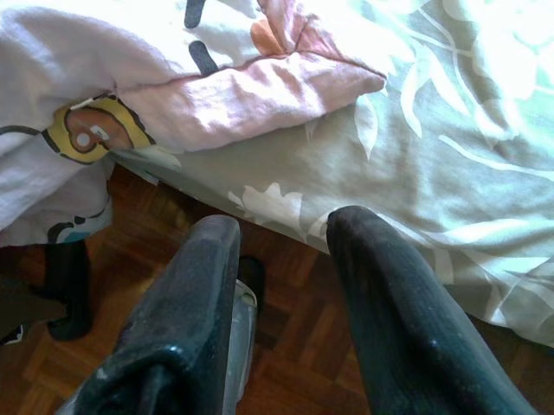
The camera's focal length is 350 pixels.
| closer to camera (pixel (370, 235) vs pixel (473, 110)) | pixel (370, 235) |
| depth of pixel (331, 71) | 20 cm |
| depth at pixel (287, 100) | 21 cm |
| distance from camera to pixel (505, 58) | 23 cm |
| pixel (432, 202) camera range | 23 cm |
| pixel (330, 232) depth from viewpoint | 11 cm |
